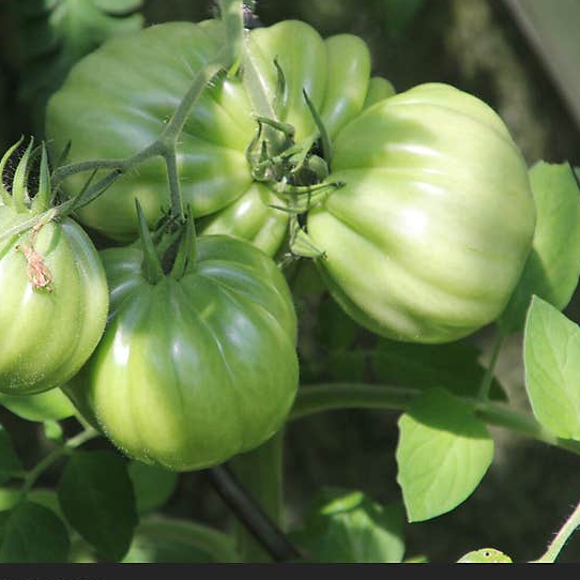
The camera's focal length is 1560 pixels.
Measure the green tomato near 215,123 for me, longest side. Measure in cm. Answer in JSON.
Answer:
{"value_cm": 9.0}
I need the actual distance from the cluster of green tomatoes near 250,213 to the green tomato near 215,123, not the on-screen one. Measure in cm. Answer in JSON.
Answer:
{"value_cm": 2.8}
What is the depth value of the cluster of green tomatoes near 250,213, in cm? Answer in JSON.
Answer:
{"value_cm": 44.0}
